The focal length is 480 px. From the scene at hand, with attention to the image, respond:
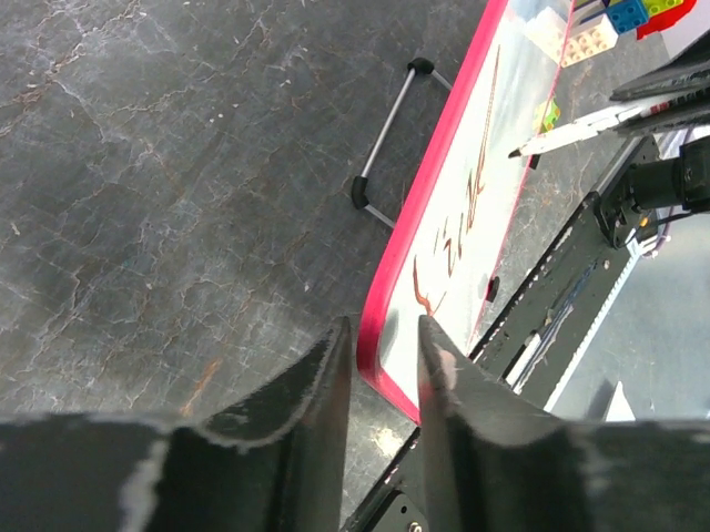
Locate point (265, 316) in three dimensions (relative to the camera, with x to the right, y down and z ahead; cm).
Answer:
(-6.2, 3.5, 34.1)

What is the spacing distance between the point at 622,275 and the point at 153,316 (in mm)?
570

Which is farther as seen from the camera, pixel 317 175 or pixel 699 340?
pixel 699 340

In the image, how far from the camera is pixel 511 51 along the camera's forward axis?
20.2cm

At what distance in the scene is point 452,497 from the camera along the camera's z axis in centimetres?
7.1

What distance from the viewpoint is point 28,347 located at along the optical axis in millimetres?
267

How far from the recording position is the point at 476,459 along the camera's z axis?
0.168ft

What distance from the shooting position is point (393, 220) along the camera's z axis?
404mm

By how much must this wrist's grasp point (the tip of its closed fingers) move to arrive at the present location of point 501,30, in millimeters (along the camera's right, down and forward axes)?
(45, -106, 23)

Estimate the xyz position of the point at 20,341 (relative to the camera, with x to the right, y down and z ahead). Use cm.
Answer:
(-17.7, 4.0, 26.5)

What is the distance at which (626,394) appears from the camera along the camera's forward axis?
1.976ft

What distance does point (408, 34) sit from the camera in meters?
0.421

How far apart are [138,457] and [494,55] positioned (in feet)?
0.581

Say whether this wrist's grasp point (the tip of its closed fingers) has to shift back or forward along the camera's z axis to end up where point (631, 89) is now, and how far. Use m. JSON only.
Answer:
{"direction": "forward", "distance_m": 0.051}

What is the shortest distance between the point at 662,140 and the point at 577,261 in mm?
297

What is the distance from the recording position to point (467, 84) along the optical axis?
0.153 m

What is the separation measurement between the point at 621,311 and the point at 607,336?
47 millimetres

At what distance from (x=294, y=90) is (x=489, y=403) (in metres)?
0.324

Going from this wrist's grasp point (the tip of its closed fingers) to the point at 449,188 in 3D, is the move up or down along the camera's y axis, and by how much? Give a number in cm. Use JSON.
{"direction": "up", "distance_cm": 4.6}

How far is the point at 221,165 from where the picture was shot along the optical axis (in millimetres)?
327

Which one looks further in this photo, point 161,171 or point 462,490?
point 161,171

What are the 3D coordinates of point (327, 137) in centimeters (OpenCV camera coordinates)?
(-2.0, -9.9, 37.2)

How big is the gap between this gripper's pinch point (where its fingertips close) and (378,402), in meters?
0.260

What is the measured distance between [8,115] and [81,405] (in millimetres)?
162

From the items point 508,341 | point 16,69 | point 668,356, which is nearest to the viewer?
point 16,69

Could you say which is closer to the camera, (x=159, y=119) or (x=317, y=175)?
(x=159, y=119)

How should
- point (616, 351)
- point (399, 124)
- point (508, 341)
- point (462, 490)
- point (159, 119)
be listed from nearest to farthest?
point (462, 490)
point (159, 119)
point (399, 124)
point (508, 341)
point (616, 351)
